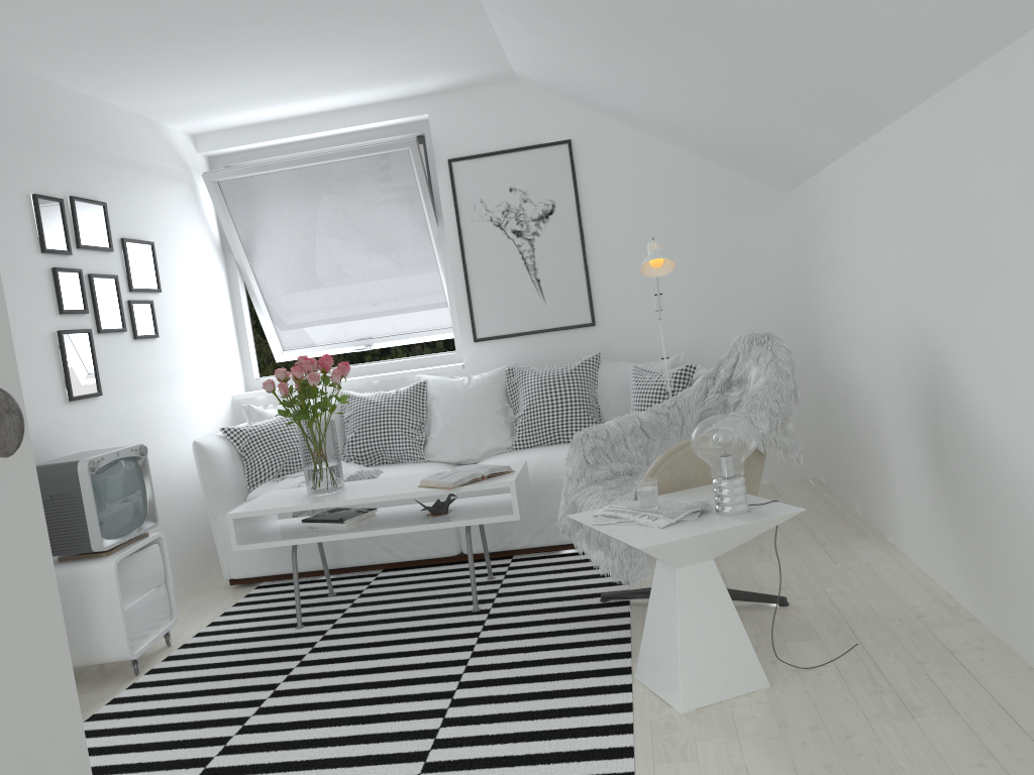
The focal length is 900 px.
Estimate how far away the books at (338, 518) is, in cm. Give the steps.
Edges: (302, 518), (373, 517)
Physical span ≈ 30.5 cm
Apparent span = √((373 - 302)² + (518 - 517)²) = 71 px
Depth = focal length × physical span / apparent span = 900 × 30.5 / 71 = 386.6 cm
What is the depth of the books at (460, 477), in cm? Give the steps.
Edges: (421, 487), (506, 465)
Physical span ≈ 36.4 cm
Apparent span = √((506 - 421)² + (487 - 465)²) = 88 px
Depth = focal length × physical span / apparent span = 900 × 36.4 / 88 = 372.3 cm
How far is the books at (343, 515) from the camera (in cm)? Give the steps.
Edges: (304, 518), (374, 514)
Physical span ≈ 30.1 cm
Apparent span = √((374 - 304)² + (518 - 514)²) = 70 px
Depth = focal length × physical span / apparent span = 900 × 30.1 / 70 = 387.0 cm
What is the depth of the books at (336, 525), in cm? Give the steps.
Edges: (301, 524), (375, 518)
Physical span ≈ 31.8 cm
Apparent span = √((375 - 301)² + (524 - 518)²) = 74 px
Depth = focal length × physical span / apparent span = 900 × 31.8 / 74 = 386.8 cm
